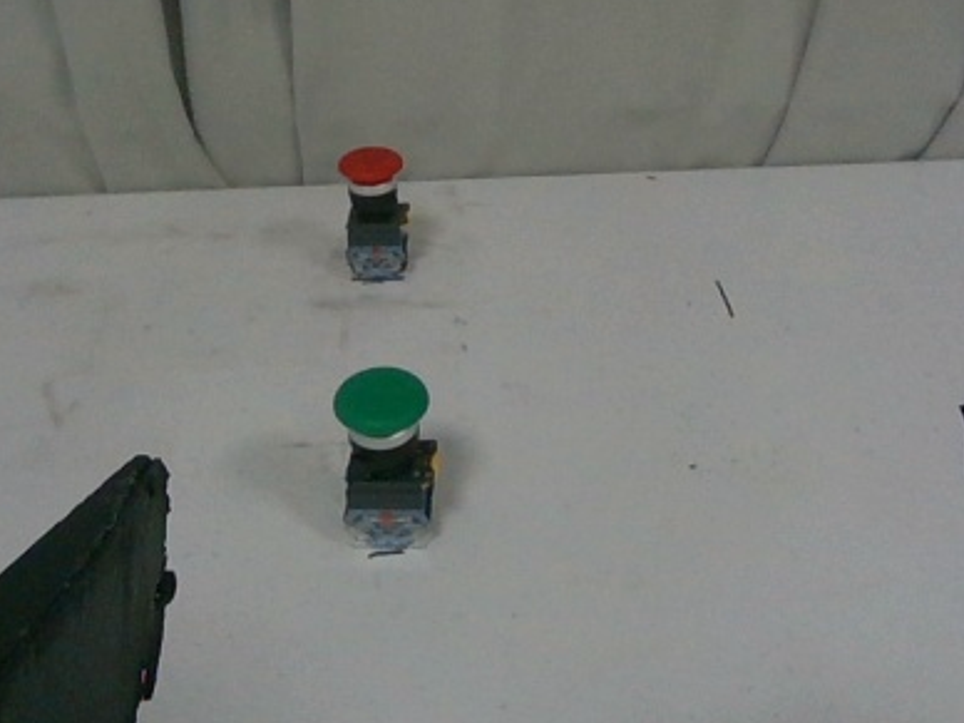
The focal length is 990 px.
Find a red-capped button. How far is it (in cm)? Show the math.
Location: (366, 165)
Endpoints: (339, 166), (401, 166)
Size in the image = 401 - 339 = 62 px
Actual size ~ 3.6 cm
Depth = focal length * actual size / size in the image = 990 * 3.6 / 62 = 57.5 cm
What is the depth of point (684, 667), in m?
0.37
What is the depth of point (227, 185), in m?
0.72
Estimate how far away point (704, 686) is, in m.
0.37
